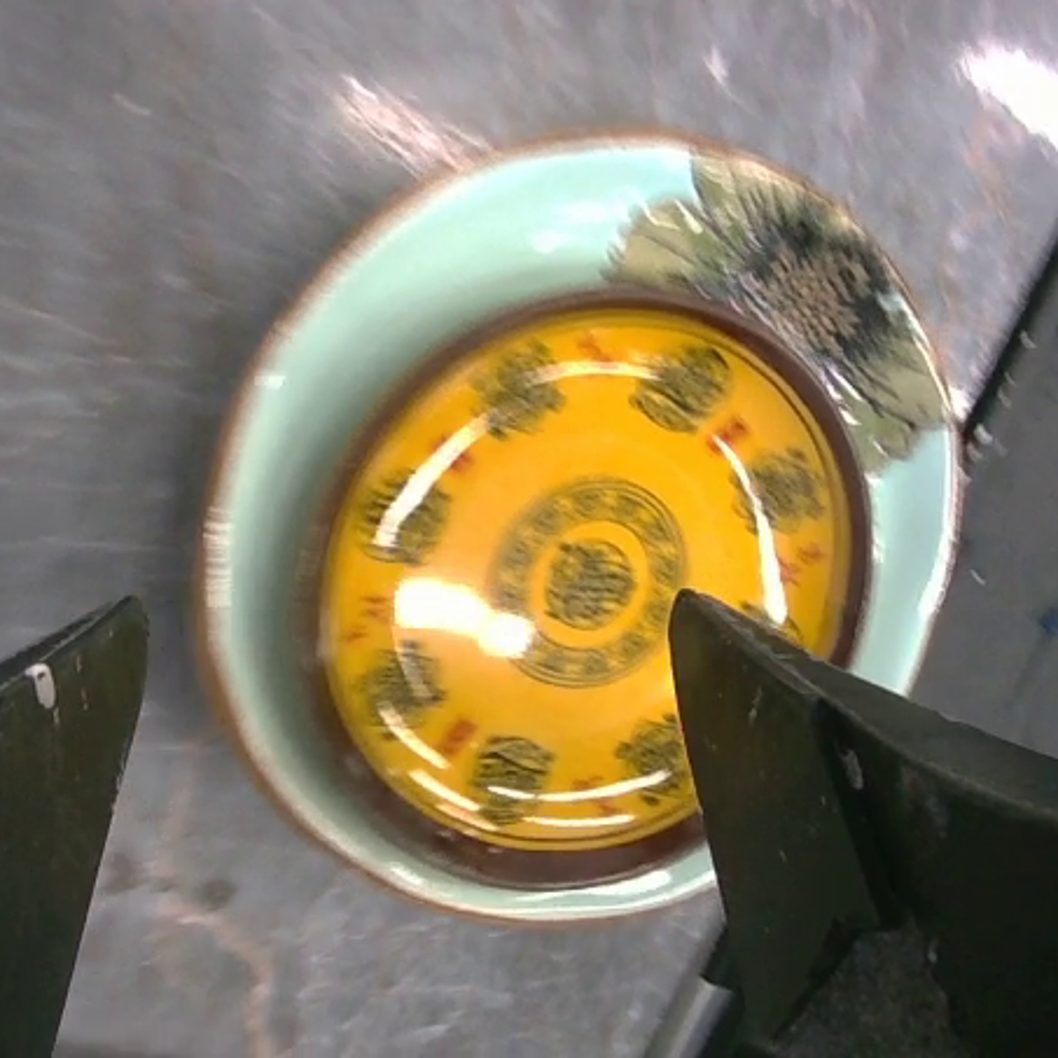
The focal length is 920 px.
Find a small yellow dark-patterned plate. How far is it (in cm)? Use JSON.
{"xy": [608, 451], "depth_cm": 22.6}
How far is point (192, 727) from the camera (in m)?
0.242
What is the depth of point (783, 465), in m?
0.235
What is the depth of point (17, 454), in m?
0.218
